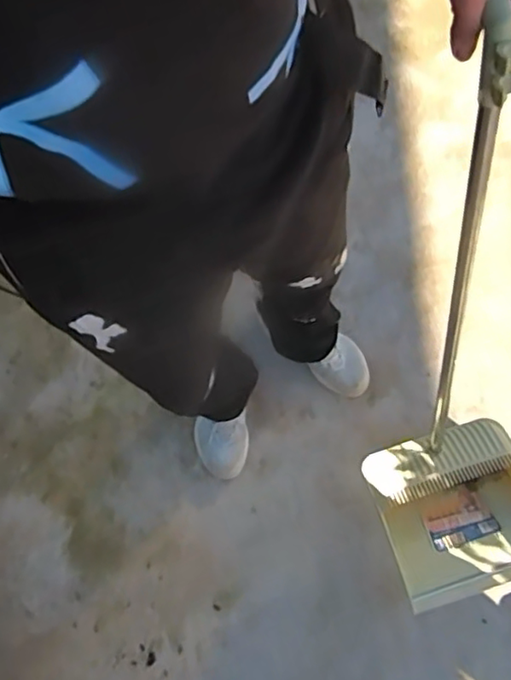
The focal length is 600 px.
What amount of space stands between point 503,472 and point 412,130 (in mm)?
802

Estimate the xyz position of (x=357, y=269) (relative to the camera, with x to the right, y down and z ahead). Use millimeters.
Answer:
(213, -148, 1260)

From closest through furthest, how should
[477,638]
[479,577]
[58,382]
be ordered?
1. [479,577]
2. [477,638]
3. [58,382]

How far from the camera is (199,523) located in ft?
3.85

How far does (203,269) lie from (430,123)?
3.561 ft

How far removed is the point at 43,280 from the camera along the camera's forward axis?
0.46 metres

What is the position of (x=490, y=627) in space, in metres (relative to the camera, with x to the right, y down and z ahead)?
(0.428, 0.525, 1.104)

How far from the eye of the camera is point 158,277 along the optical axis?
474 mm

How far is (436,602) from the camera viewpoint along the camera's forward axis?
918mm

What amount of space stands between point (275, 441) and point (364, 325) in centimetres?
30.2

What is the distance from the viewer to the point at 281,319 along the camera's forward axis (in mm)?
1088

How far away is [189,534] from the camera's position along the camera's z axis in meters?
1.17

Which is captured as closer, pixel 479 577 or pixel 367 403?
pixel 479 577

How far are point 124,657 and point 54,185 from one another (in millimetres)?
1062

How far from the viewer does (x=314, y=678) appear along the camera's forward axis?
1079 millimetres

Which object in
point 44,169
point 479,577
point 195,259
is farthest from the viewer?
point 479,577

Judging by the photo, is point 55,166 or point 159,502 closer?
point 55,166

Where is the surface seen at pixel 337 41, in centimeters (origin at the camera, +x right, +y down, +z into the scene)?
(5.6, -20.4, 40.9)

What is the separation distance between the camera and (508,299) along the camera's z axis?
128.2 cm

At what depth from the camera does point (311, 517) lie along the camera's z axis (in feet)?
3.81

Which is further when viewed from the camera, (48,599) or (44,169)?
(48,599)

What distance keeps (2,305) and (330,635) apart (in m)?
0.92

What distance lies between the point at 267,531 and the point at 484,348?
1.906 ft
